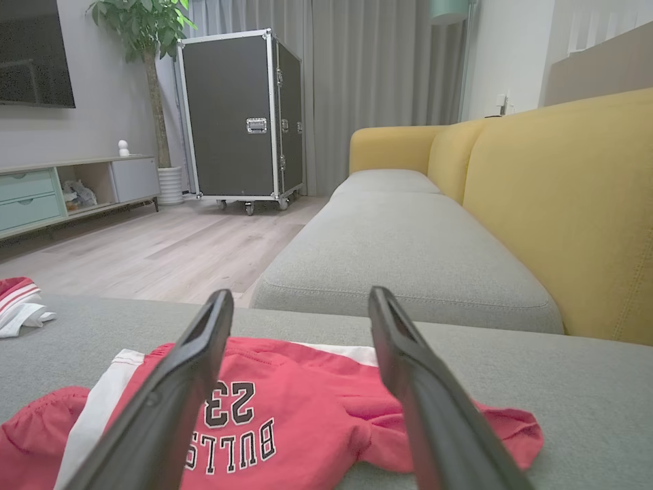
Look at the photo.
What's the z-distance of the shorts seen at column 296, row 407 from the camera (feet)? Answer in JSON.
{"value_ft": 0.7}
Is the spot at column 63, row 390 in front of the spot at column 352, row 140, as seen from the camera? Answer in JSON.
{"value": true}
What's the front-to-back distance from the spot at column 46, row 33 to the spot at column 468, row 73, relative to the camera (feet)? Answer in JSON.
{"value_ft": 3.0}
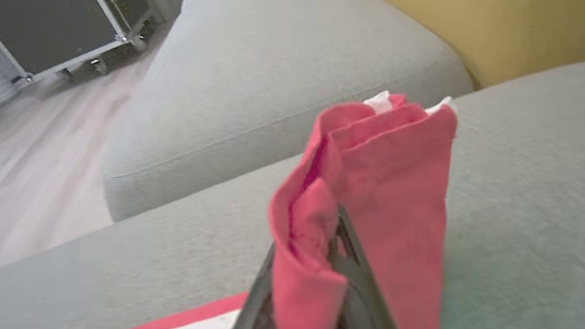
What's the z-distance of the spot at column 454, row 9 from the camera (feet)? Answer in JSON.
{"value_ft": 1.6}
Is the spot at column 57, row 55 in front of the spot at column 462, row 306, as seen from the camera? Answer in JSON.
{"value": false}
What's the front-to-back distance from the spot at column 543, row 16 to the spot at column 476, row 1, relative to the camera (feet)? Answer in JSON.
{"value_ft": 0.2}
